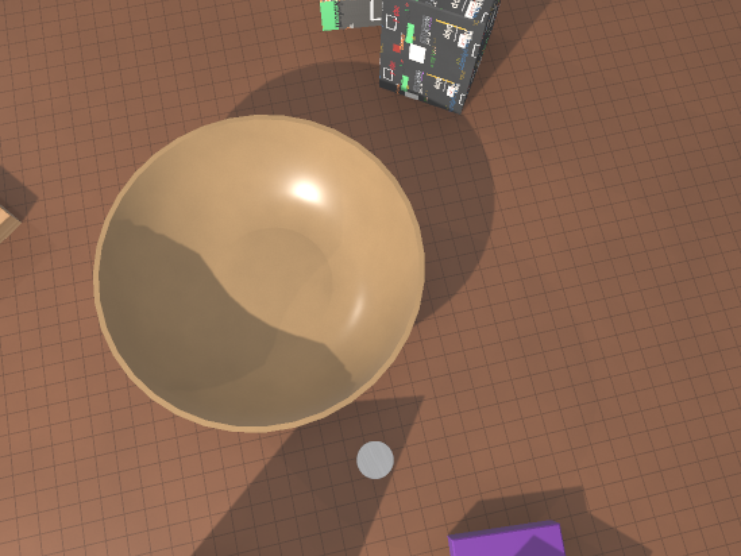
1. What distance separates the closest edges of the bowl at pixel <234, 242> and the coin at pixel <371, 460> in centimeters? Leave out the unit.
4.3
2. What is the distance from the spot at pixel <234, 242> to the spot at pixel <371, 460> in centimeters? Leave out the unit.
15.9
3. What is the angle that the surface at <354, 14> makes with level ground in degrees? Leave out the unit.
90
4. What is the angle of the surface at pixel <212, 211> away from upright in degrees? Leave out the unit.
54
